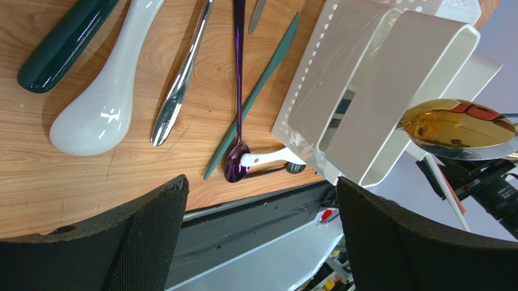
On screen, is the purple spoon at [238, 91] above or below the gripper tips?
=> The purple spoon at [238, 91] appears above the gripper tips in the camera image.
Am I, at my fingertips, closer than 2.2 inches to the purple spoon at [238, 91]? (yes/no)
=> no
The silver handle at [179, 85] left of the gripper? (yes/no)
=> yes
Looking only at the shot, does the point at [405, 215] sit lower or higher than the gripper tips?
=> The point at [405, 215] is lower in the shot.
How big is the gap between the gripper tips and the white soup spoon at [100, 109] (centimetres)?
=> 11.0 centimetres, roughly.
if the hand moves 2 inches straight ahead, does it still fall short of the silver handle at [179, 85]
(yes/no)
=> yes
